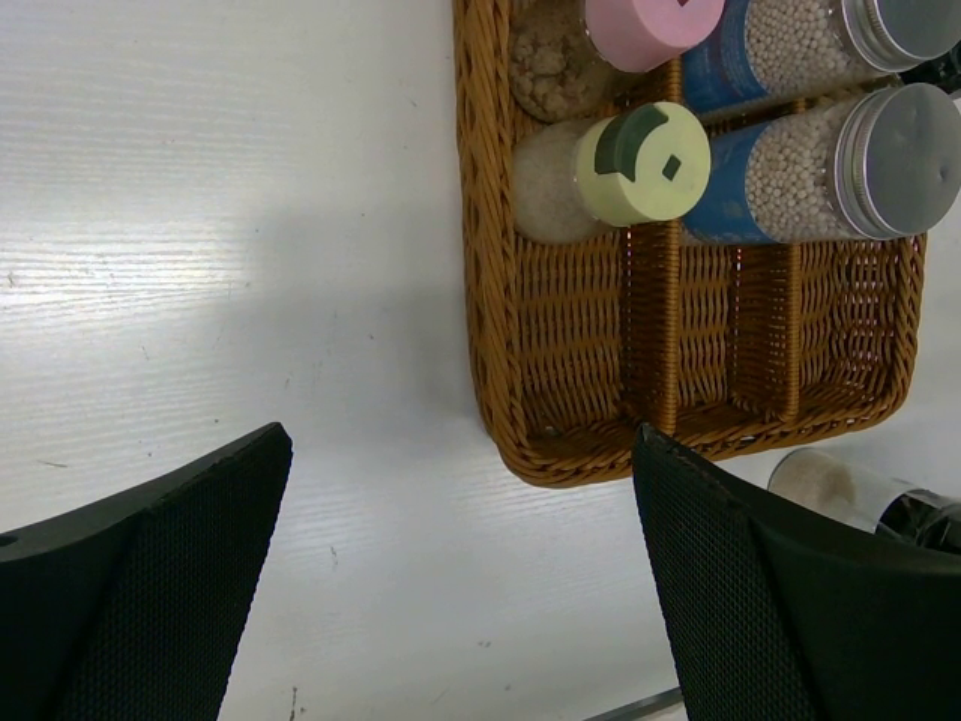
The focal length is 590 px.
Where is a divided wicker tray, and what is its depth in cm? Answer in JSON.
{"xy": [772, 346], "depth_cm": 36.1}
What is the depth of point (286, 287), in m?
0.306
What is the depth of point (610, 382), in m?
0.372
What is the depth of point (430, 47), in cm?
31.0
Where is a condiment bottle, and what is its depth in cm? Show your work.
Position in the image: (589, 176)
Opposite edges: (598, 123), (620, 225)
Span in the image = sqrt((620 - 598)^2 + (225 - 123)^2) = 104 px
True span ≈ 4.3 cm
Distance = focal length * true span / span in the image = 590 * 4.3 / 104 = 24.4 cm
